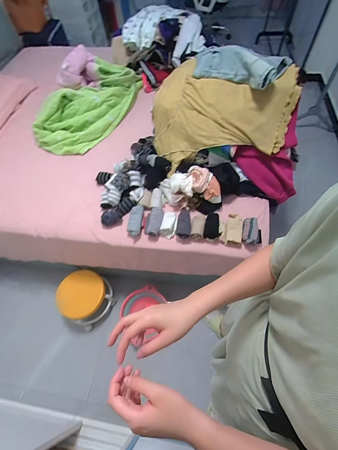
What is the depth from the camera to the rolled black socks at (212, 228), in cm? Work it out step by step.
Opposite edges: (212, 213), (211, 239)
Physical span across the view: about 11.3 cm
Span in pixels = sqrt((212 - 211)^2 + (239 - 213)^2) = 26 px
Focal length: about 230 px
Depth = focal length * physical span / span in pixels = 230 * 11.3 / 26 = 100.0 cm
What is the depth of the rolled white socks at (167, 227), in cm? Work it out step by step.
Opposite edges: (172, 212), (165, 238)
Physical span across the view: about 11.5 cm
Span in pixels = sqrt((172 - 165)^2 + (238 - 212)^2) = 27 px
Depth = focal length * physical span / span in pixels = 230 * 11.5 / 27 = 98.0 cm
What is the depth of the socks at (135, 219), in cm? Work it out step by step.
Opposite edges: (138, 204), (133, 237)
Physical span across the view: about 14.4 cm
Span in pixels = sqrt((138 - 133)^2 + (237 - 204)^2) = 33 px
Depth = focal length * physical span / span in pixels = 230 * 14.4 / 33 = 100.4 cm
